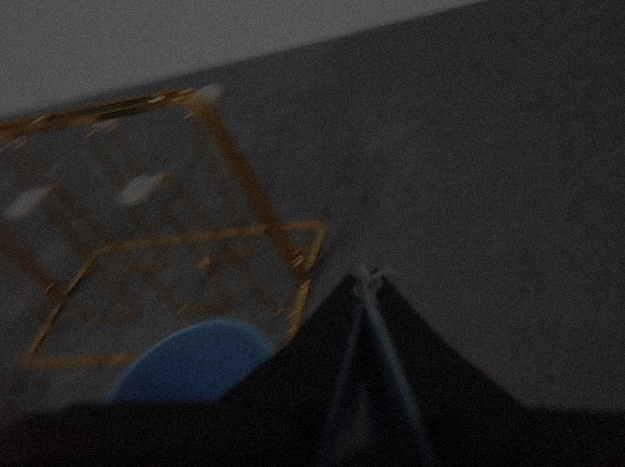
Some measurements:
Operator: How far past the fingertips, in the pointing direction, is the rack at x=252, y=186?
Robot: 25.7 cm.
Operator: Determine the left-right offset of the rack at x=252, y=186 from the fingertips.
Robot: 7.7 cm to the left.
